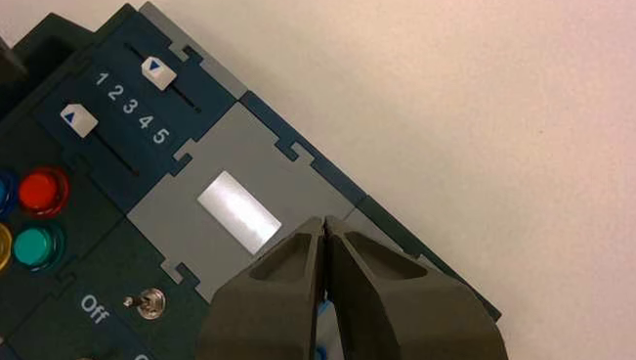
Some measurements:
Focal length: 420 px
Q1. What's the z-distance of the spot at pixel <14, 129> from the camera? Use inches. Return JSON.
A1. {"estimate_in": 10.1}

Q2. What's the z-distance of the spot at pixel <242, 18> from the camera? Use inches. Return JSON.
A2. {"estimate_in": 14.4}

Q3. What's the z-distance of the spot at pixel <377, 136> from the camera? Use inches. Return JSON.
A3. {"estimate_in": 13.6}

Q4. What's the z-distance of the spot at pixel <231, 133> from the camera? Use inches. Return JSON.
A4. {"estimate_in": 10.0}

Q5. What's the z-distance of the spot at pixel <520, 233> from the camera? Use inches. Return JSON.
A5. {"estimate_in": 13.1}

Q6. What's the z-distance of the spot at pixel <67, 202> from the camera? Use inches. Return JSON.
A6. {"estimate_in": 9.8}

